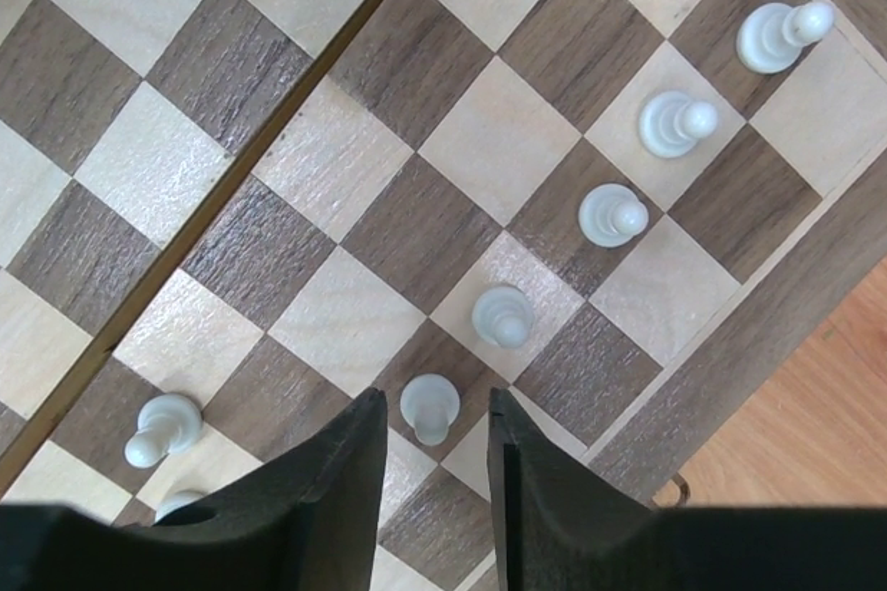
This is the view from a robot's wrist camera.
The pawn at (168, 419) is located 3 inches from the end effector's fingertips.
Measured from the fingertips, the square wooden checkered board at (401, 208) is 2 inches away.
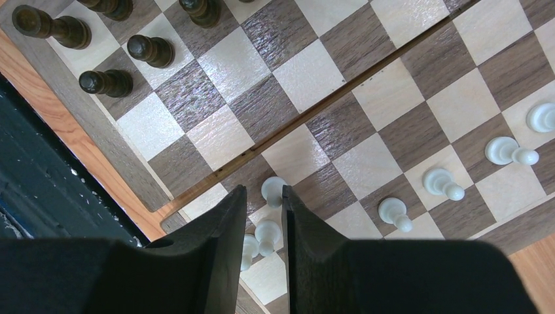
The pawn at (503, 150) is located 5 inches from the end effector's fingertips.
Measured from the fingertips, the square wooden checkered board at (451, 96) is 5 inches away.
